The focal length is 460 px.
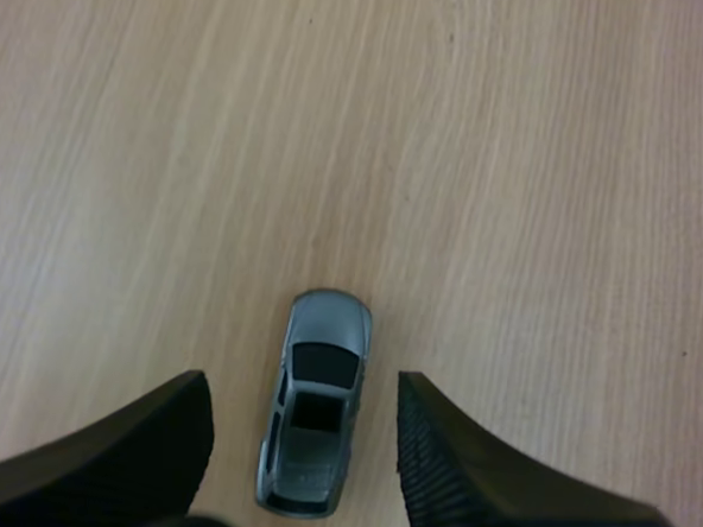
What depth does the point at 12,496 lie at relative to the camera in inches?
2.42

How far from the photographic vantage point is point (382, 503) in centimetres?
15.0

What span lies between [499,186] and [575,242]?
0.035 meters

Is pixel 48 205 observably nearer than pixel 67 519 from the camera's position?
No

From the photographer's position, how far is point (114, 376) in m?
0.148

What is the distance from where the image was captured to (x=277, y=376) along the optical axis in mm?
138

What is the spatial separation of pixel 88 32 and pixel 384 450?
17.8cm

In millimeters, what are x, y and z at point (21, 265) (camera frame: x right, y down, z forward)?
(-107, 1, 150)

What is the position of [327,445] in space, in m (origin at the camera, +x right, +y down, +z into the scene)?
(-0.007, 0.052, 0.130)

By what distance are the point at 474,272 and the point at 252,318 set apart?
0.079 metres

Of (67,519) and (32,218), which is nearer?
(67,519)

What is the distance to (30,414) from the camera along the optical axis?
0.472 feet

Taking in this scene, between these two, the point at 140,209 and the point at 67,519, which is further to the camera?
the point at 140,209

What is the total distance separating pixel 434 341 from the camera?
6.26 inches

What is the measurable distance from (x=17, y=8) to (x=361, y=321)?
0.532 ft

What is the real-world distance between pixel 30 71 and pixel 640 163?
226mm

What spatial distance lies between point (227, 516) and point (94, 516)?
7.9 cm

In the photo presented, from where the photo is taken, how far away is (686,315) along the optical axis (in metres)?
0.169

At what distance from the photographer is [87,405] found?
0.146 metres

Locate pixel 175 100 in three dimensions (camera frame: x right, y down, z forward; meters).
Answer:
(-0.062, -0.058, 0.162)

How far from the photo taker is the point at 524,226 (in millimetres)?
168
